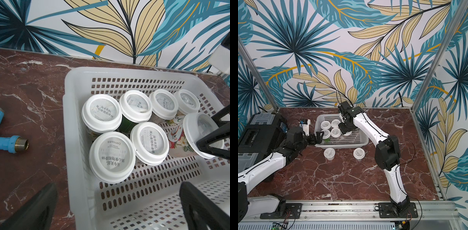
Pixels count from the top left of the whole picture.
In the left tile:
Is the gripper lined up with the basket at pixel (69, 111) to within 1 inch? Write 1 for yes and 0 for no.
0
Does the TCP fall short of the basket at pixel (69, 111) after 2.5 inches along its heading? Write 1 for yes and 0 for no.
1
